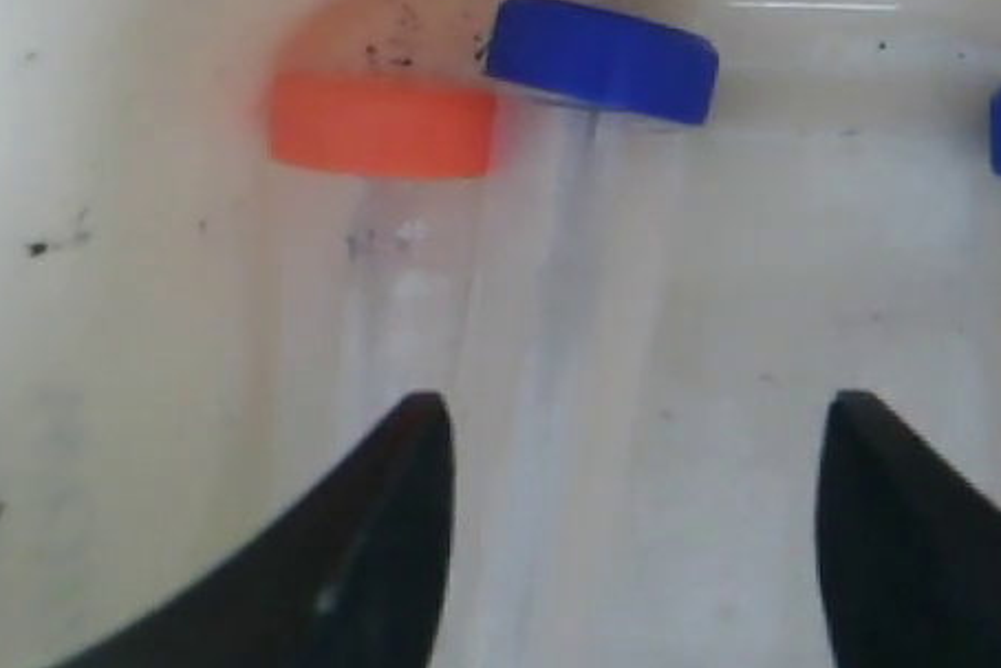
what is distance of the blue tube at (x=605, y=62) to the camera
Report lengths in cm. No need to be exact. approx. 15 cm
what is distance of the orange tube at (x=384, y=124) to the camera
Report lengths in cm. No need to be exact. approx. 16 cm
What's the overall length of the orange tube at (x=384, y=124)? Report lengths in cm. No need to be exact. approx. 4 cm
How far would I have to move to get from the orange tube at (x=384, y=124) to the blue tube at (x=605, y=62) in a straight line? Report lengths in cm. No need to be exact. approx. 3 cm
